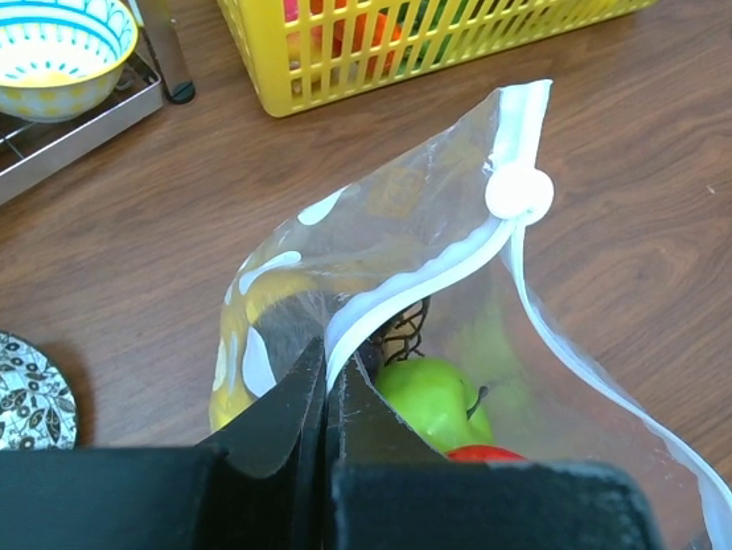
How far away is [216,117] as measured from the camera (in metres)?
0.394

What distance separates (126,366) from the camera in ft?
1.102

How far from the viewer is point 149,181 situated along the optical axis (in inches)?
14.68

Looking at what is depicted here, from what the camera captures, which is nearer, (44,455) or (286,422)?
(44,455)

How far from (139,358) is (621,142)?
0.417 metres

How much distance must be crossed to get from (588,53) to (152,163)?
0.386 meters

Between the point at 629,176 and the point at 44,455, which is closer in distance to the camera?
the point at 44,455

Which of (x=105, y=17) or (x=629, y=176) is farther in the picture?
(x=629, y=176)

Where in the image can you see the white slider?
[519,195]

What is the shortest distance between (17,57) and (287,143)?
0.619 ft

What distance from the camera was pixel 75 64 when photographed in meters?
0.352

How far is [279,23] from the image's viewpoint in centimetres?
28.2

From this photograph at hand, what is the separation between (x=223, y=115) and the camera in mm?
395

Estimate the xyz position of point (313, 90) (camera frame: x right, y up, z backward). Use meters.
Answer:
(-0.038, 0.136, -0.376)

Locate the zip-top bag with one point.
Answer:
(367, 228)

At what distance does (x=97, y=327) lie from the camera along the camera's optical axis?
0.340 metres

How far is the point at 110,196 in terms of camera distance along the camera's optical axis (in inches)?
14.41

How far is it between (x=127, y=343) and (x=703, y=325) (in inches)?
16.72

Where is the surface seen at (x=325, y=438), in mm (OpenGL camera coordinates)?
(-7, -27, -87)
